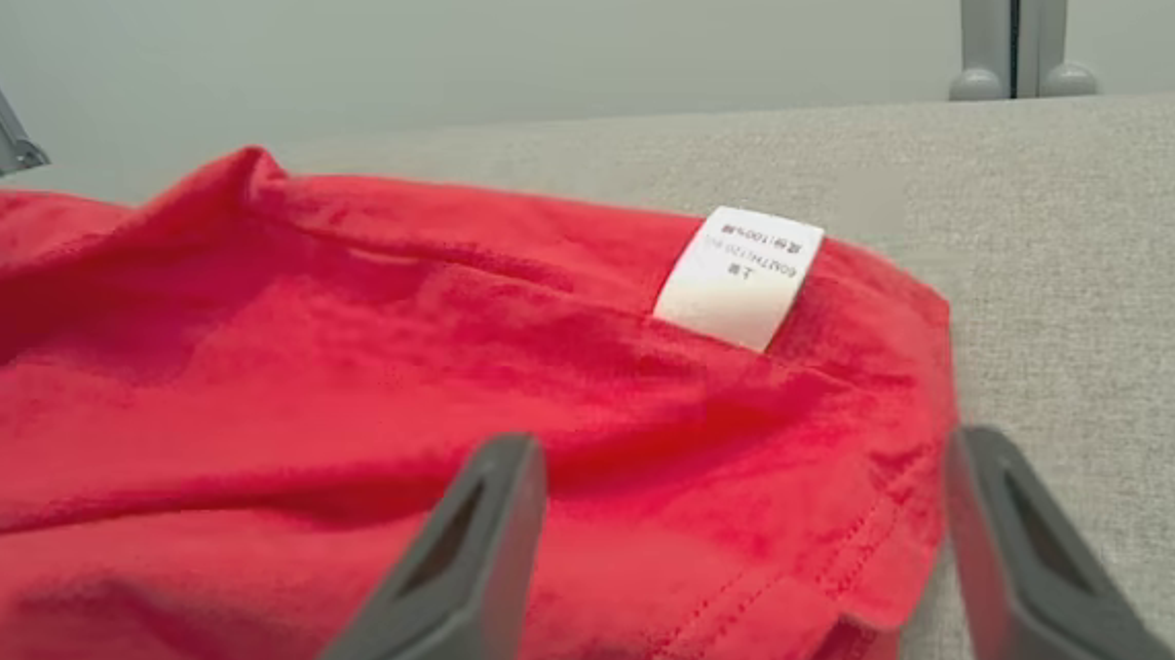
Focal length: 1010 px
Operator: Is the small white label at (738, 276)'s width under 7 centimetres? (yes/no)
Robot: yes
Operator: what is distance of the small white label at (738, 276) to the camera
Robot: Depth: 22.1 centimetres.
